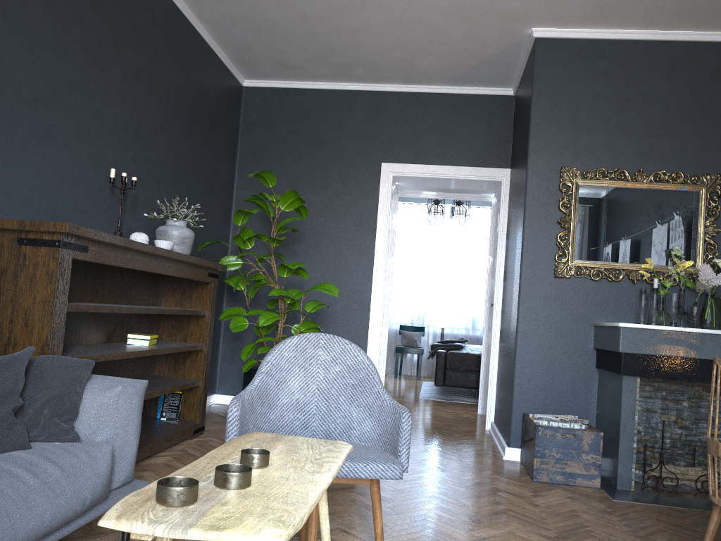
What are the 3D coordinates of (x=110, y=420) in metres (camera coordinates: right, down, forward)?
(-0.87, 0.48, 2.16)

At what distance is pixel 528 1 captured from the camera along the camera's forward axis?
4.03 meters

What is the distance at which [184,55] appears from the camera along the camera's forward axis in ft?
14.9

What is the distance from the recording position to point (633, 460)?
364 cm

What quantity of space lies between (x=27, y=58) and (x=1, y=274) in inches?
41.2

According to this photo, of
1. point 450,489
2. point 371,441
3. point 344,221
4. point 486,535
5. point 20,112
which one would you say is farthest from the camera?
point 344,221

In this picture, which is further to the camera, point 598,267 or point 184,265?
point 598,267

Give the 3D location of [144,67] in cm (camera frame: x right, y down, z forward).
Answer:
(-137, -135, 397)

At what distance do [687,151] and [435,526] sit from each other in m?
3.11

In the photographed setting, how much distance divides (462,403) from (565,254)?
3.13m

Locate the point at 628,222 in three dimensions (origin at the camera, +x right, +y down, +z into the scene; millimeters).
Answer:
(1819, -390, 4239)

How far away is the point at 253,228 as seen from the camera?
5.75 m

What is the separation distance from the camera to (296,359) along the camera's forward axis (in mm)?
2443

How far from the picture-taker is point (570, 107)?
172 inches

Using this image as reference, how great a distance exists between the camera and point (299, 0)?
4.26 metres

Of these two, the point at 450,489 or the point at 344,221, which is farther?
the point at 344,221

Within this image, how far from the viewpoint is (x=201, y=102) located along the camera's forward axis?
4.91 m

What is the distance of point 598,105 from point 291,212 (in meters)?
2.73

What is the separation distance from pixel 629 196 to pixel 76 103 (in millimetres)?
3476

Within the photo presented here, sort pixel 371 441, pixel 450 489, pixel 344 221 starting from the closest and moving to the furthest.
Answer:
pixel 371 441
pixel 450 489
pixel 344 221

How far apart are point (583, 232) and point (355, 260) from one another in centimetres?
207

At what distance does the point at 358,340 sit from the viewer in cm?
557
